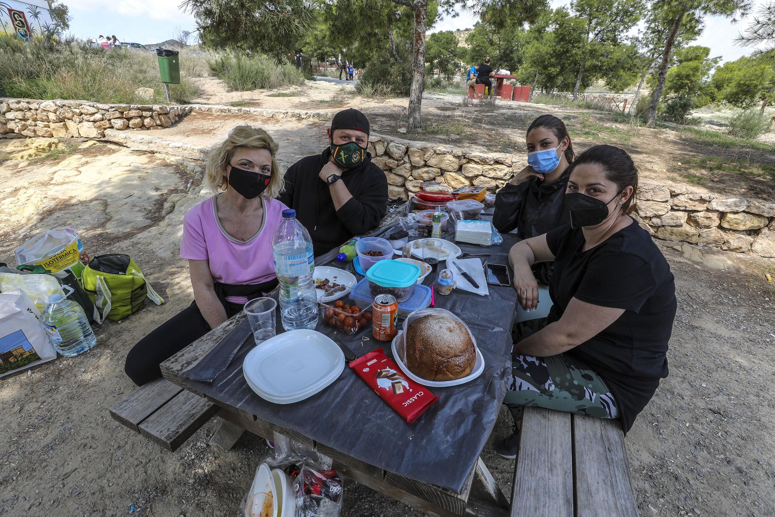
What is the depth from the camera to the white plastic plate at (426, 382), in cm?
139.7
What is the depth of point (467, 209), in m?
3.223
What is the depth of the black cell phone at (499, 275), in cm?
220.9
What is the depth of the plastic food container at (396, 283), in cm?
180.7
